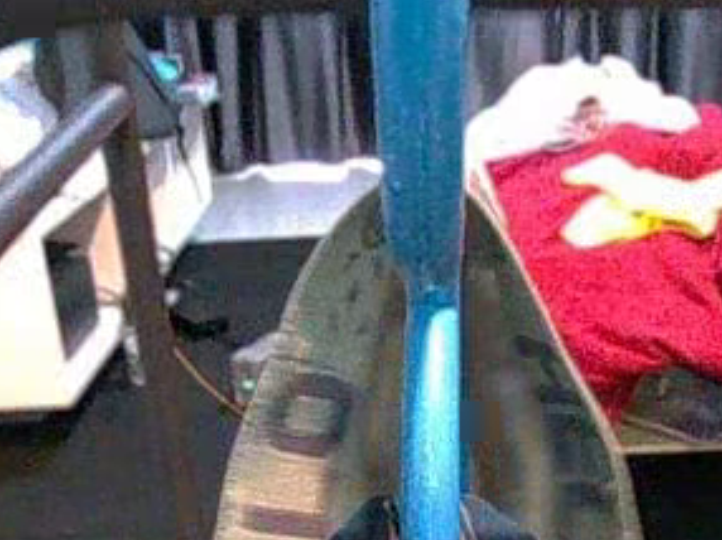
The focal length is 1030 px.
Looking through the camera, point [382, 61] is about 9 centimeters away.
The distance from the camera to point [268, 513] comes out to 13 centimeters.
Comparing point [294, 500] with point [586, 157], the nearer to the camera is point [294, 500].
